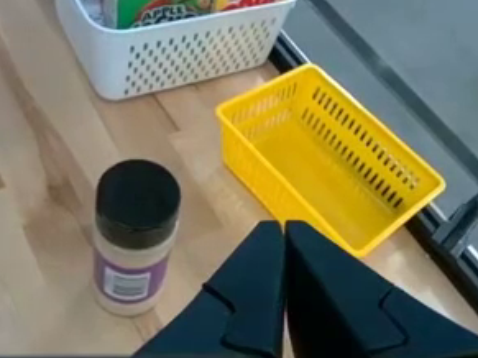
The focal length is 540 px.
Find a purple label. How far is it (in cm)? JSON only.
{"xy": [127, 284], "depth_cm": 31.8}
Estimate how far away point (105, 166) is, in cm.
41.7
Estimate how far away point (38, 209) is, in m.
0.38
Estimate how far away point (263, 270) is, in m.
0.08
